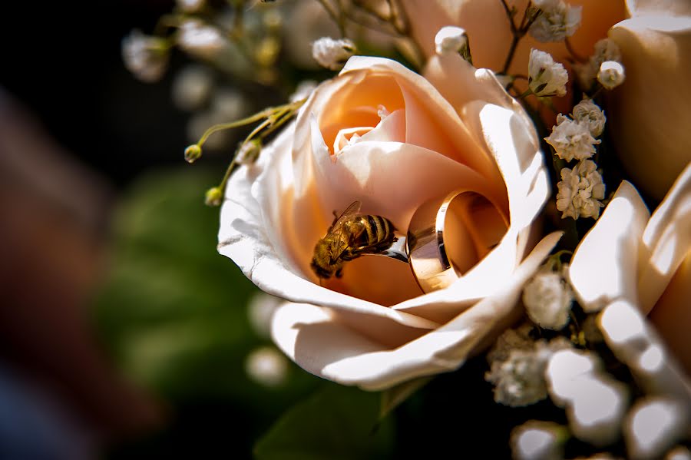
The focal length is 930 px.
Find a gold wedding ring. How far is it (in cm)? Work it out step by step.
Pixel: (434, 241)
Edges: (411, 270), (487, 200)
Span in pixels = √((487 - 411)² + (270 - 200)²) = 103 px
Real span ≈ 1.8 cm
Distance from the camera = focal length × real span / span in pixels = 930 × 1.8 / 103 = 16.3 cm
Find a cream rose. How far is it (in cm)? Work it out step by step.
Pixel: (391, 180)
Edges: (302, 366), (479, 69)
Span in pixels = √((479 - 302)² + (366 - 69)²) = 346 px
Real span ≈ 6.0 cm
Distance from the camera = focal length × real span / span in pixels = 930 × 6.0 / 346 = 16.1 cm
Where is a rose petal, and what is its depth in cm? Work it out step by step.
Pixel: (405, 359)
Edges: (288, 355), (518, 311)
Span in pixels = √((518 - 288)² + (355 - 311)²) = 234 px
Real span ≈ 3.8 cm
Distance from the camera = focal length × real span / span in pixels = 930 × 3.8 / 234 = 15.1 cm
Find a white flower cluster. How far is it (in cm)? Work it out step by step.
Pixel: (580, 150)
Edges: (579, 102), (579, 216)
Span in pixels = 216 - 102 = 114 px
Real span ≈ 1.9 cm
Distance from the camera = focal length × real span / span in pixels = 930 × 1.9 / 114 = 15.5 cm
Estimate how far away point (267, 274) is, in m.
0.154
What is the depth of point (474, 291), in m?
0.145
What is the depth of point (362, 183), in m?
0.165
